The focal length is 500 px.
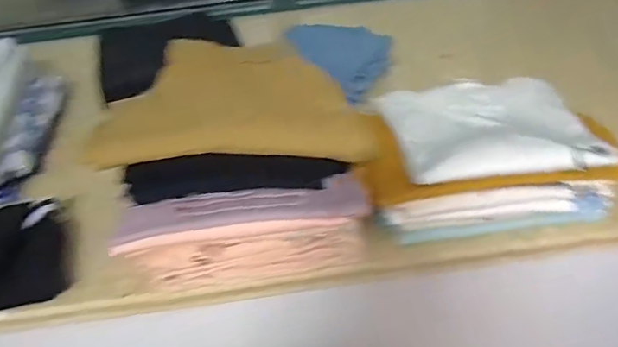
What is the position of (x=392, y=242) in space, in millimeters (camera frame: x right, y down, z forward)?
(99, 82, 590)

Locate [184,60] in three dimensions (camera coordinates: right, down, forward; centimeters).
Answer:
(-14.5, -13.2, 59.0)

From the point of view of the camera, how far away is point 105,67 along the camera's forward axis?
989mm

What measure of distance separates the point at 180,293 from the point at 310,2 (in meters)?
0.846

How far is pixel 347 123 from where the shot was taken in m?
0.533

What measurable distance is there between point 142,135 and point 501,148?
38.1 centimetres

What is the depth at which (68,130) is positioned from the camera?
0.831m

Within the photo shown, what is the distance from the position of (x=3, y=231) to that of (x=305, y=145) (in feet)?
1.662

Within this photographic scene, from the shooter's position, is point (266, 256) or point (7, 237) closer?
point (266, 256)

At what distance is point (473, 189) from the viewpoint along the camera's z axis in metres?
0.561

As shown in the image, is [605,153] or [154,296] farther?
[154,296]

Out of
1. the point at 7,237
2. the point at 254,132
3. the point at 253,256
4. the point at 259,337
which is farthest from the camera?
the point at 259,337

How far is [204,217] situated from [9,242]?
0.374 meters

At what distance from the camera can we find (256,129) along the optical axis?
0.518m

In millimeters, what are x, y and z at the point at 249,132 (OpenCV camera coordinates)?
(-61, -42, 514)

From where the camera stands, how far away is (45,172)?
2.566 ft

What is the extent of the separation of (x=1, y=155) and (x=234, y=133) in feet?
1.333

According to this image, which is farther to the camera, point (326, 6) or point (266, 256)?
point (326, 6)

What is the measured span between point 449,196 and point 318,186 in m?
0.147

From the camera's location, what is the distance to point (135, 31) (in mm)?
1036

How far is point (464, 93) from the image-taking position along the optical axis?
2.172ft

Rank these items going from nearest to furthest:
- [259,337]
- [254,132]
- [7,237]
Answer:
[254,132] < [7,237] < [259,337]

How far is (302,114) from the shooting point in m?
0.543
